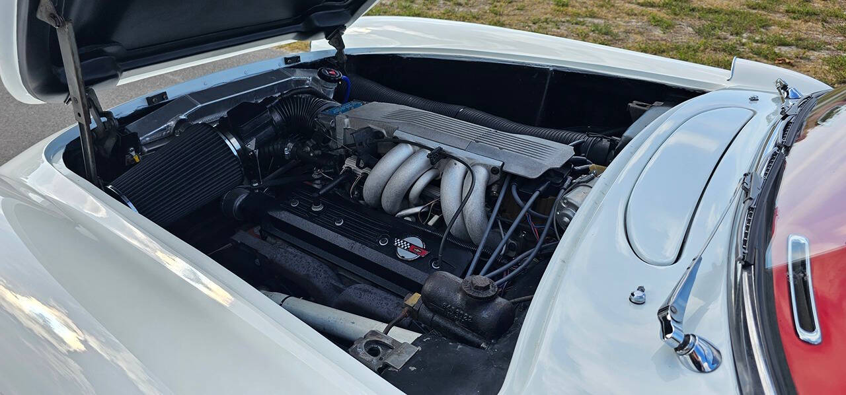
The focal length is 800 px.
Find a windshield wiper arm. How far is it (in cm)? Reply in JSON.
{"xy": [679, 302], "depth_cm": 100.2}
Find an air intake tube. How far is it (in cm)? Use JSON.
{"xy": [212, 158], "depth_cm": 157.4}
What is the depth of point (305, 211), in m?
1.59
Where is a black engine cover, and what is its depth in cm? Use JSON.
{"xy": [365, 240], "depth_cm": 149.0}
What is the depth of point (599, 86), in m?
1.83
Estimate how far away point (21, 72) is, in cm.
136.3
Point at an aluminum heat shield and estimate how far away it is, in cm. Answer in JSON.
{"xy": [457, 137], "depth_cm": 155.4}
